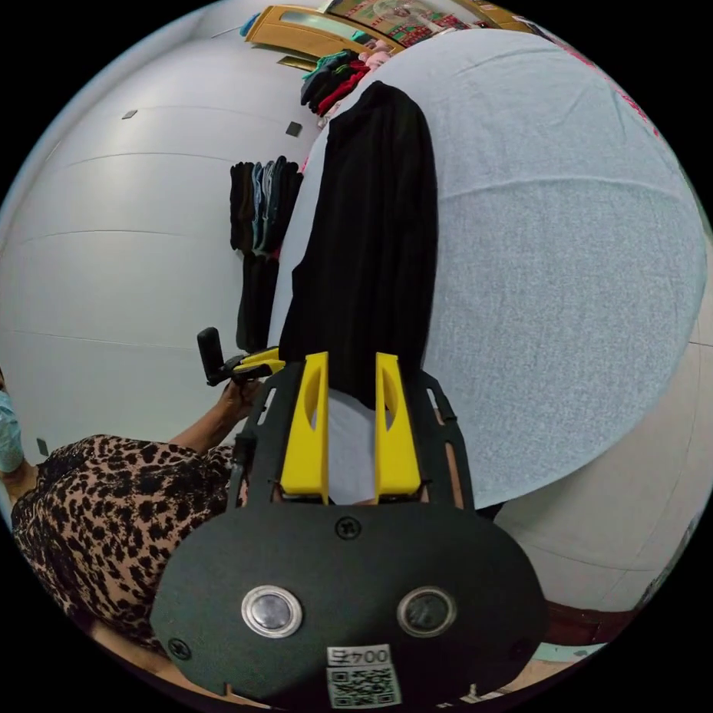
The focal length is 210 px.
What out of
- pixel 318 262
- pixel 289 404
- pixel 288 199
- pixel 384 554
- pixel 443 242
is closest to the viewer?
pixel 384 554

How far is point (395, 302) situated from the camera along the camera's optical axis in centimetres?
18.6

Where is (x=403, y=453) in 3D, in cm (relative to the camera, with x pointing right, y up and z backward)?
(1.6, -3.3, -6.8)

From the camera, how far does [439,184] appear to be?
15.7cm

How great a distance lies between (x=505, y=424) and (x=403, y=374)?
77 mm

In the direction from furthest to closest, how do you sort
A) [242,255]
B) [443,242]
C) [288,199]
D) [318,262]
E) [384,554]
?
1. [242,255]
2. [288,199]
3. [318,262]
4. [443,242]
5. [384,554]

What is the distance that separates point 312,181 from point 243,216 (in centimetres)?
25.8

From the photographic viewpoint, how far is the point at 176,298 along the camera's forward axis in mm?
688

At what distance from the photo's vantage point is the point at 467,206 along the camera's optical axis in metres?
0.136

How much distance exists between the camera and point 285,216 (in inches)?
24.09

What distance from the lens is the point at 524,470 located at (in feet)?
0.303

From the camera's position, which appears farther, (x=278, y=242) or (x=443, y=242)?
(x=278, y=242)

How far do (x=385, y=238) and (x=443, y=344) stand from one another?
0.381 feet

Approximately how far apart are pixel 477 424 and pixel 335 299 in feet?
0.689

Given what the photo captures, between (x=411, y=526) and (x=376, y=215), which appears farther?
(x=376, y=215)

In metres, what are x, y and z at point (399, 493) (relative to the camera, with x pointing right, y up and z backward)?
(0.014, -0.043, -0.058)

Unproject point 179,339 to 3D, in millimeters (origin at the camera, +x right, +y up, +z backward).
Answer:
(-735, 80, -712)

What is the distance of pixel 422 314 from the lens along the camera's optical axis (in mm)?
171

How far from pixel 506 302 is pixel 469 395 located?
0.222 ft

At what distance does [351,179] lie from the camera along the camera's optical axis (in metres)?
0.240

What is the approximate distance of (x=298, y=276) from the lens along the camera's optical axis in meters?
0.361

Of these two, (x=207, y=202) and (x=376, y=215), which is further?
(x=207, y=202)

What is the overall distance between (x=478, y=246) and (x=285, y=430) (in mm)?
169
